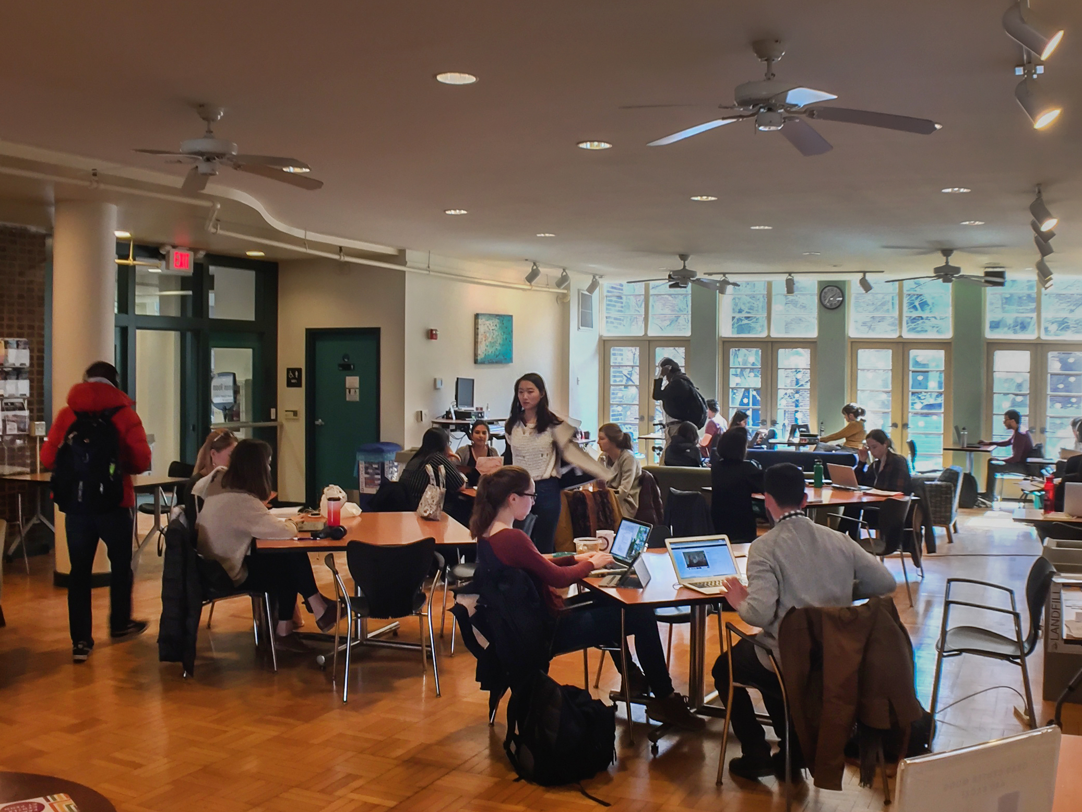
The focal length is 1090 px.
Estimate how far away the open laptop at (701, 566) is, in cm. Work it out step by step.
Opposite edges: (672, 562), (735, 562)
True span ≈ 28.5 cm
Apparent span = 735 - 672 = 63 px
Depth = focal length × true span / apparent span = 1090 × 28.5 / 63 = 493.1 cm
